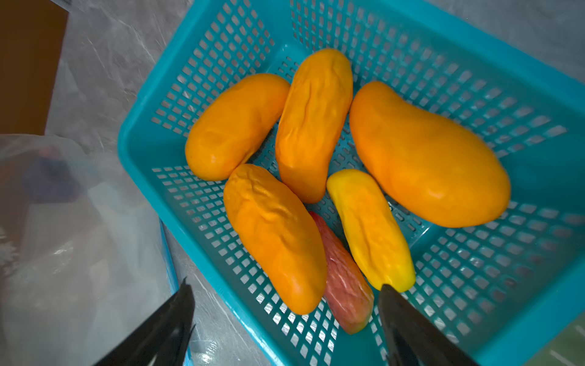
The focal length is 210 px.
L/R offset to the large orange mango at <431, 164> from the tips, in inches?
Measured left/right from the fingertips, the large orange mango at <431, 164> sits 4.6 inches right.
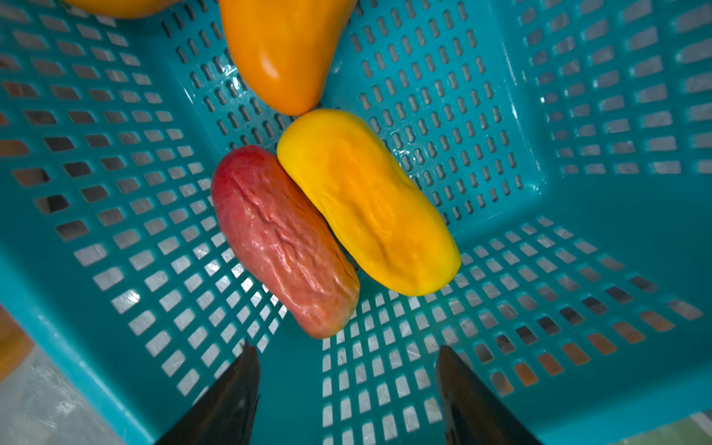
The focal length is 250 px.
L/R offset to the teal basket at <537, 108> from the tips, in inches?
Measured left/right from the fingertips, the teal basket at <537, 108> sits 4.4 inches right.
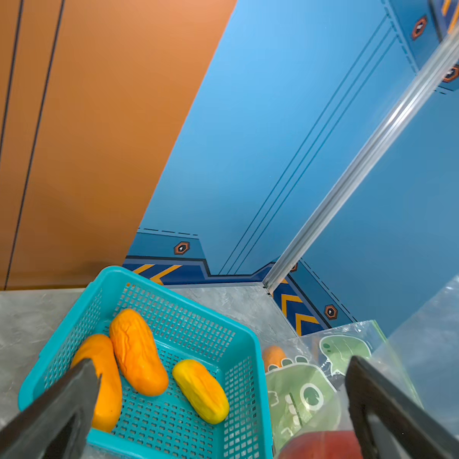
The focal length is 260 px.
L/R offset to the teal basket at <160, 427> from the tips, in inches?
Measured left/right from the fingertips, the teal basket at <160, 427> sits 4.1 inches left.
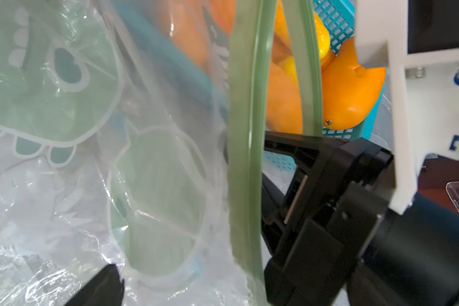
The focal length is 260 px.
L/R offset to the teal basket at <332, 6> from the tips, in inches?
Measured left/right from the fingertips, the teal basket at <332, 6> sits 5.9 inches right.
